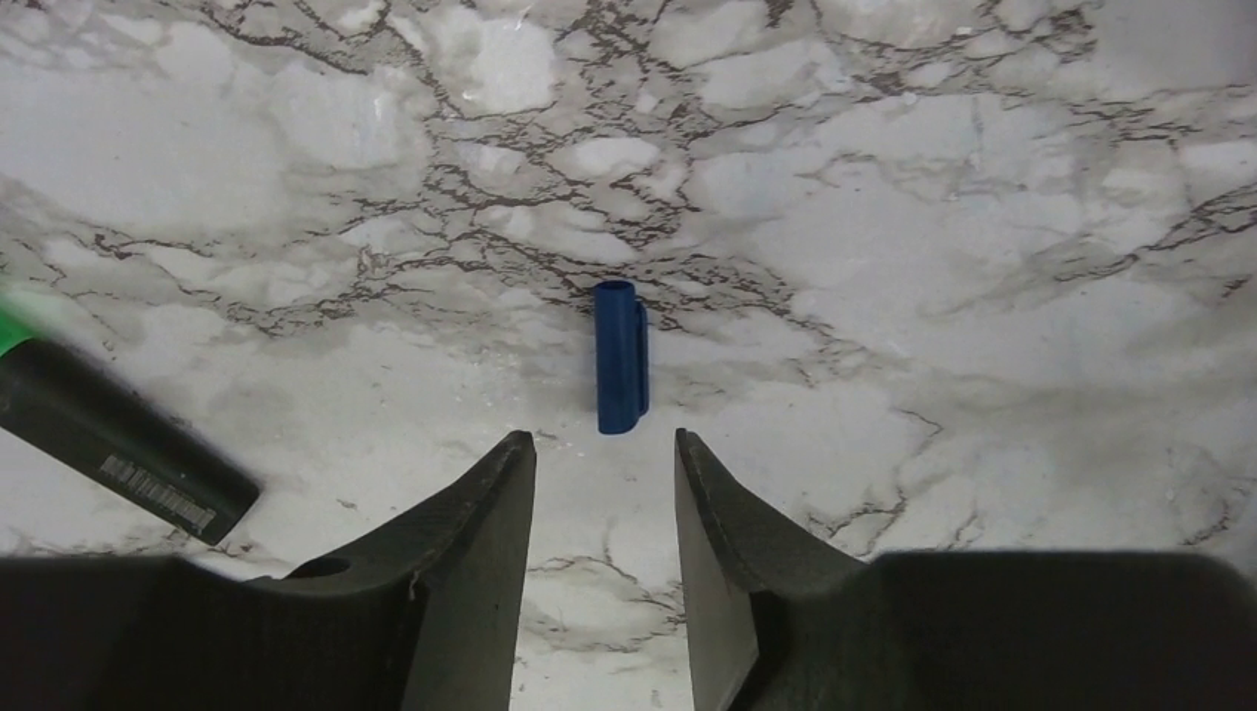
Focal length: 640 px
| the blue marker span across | 0.5 inches |
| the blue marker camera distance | 6.6 inches |
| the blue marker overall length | 1.6 inches |
